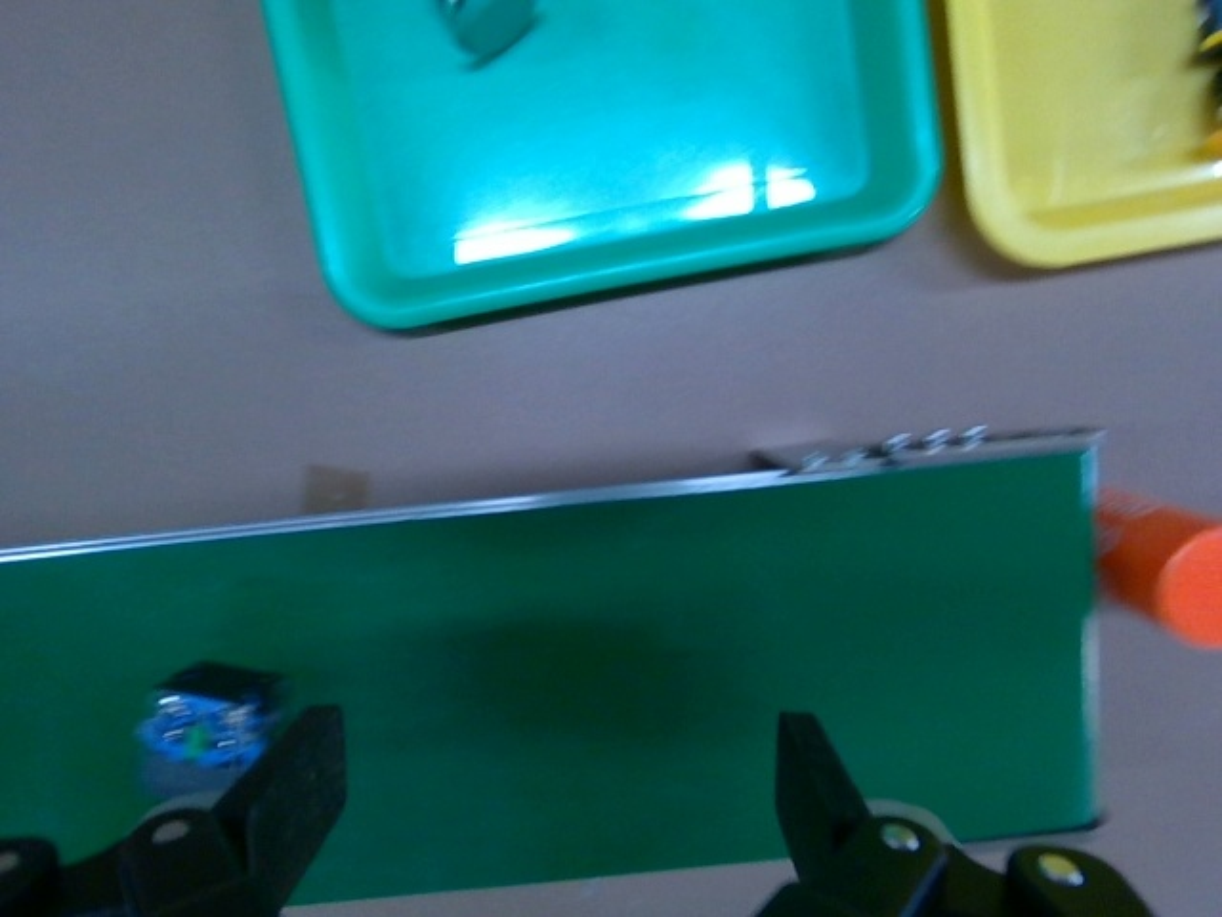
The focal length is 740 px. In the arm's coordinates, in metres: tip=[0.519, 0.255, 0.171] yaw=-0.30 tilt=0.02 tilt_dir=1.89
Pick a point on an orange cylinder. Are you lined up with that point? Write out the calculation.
Orange cylinder: pixel (1159, 553)
Where the gripper would land: (585, 596)
Error right in the picture ≈ 0.213 m
Error up in the picture ≈ 0.011 m
Picture right, in the arm's axes = (cos(yaw), sin(yaw)) = (cos(-0.30), sin(-0.30)) = (0.955, -0.296)
Picture up, in the arm's axes = (-sin(yaw), cos(yaw)) = (0.296, 0.955)
Move = error right × picture right + error up × picture up = 0.213 × (0.955, -0.296) + 0.011 × (0.296, 0.955) = (0.207, -0.053) m
Target = tip + move = (0.519, 0.255) + (0.207, -0.053) = (0.726, 0.202) m
Distance to move = √(0.207² + (-0.053)²) = 0.214 m
Lined up (within 0.02 m)? 0.214 ≥ 0.02, so no
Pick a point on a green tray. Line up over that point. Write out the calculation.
Green tray: pixel (646, 142)
Where the gripper would land: (585, 596)
Error right in the picture ≈ 0.026 m
Error up in the picture ≈ 0.179 m
Picture right, in the arm's axes = (cos(yaw), sin(yaw)) = (cos(-0.30), sin(-0.30)) = (0.955, -0.296)
Picture up, in the arm's axes = (-sin(yaw), cos(yaw)) = (0.296, 0.955)
Move = error right × picture right + error up × picture up = 0.026 × (0.955, -0.296) + 0.179 × (0.296, 0.955) = (0.078, 0.163) m
Target = tip + move = (0.519, 0.255) + (0.078, 0.163) = (0.597, 0.418) m
Distance to move = √(0.078² + 0.163²) = 0.181 m
Lined up already (within 0.02 m)? 0.181 ≥ 0.02, so no
